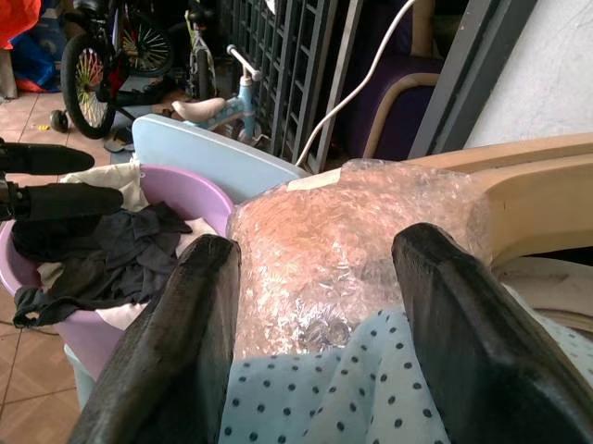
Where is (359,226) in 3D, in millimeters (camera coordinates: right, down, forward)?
(32, 4, 194)

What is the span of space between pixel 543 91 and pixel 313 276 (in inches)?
23.20

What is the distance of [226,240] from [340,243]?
0.338ft

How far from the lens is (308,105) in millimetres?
1430

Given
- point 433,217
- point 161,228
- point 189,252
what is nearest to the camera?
point 189,252

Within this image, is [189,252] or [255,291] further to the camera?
[255,291]

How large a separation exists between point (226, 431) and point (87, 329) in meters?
0.428

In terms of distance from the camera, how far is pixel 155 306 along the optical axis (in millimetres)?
66

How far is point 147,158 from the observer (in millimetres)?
727

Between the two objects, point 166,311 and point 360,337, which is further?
point 360,337

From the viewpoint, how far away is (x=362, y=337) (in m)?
0.102

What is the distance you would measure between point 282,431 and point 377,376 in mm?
25

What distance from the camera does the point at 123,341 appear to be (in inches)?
2.46

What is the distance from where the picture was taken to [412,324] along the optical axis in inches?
3.35

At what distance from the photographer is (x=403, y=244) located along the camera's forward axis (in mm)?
94

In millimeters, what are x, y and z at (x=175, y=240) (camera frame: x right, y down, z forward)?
(-207, 36, 632)

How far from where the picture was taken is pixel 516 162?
0.256m
